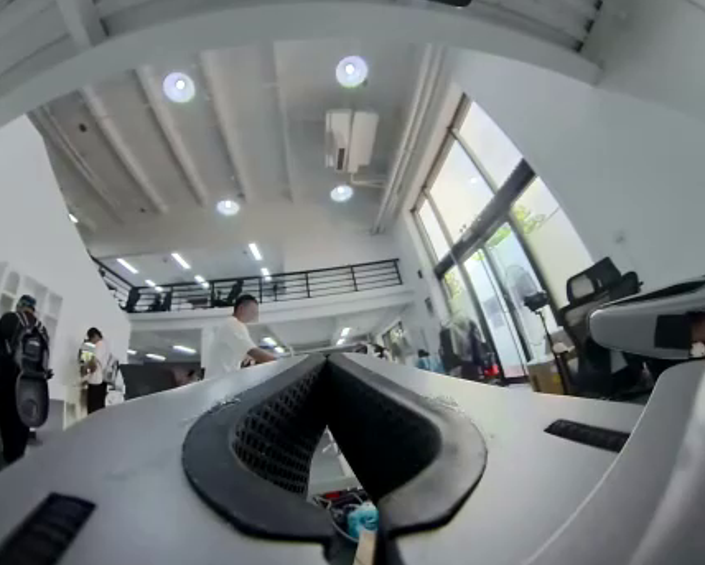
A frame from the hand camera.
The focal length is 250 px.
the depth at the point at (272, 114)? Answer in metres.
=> 4.48 meters
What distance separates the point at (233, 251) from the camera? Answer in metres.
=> 6.87 meters
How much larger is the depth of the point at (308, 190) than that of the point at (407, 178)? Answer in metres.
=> 1.23 meters
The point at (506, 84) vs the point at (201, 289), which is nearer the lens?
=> The point at (506, 84)
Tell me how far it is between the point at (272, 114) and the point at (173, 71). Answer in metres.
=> 2.30 meters
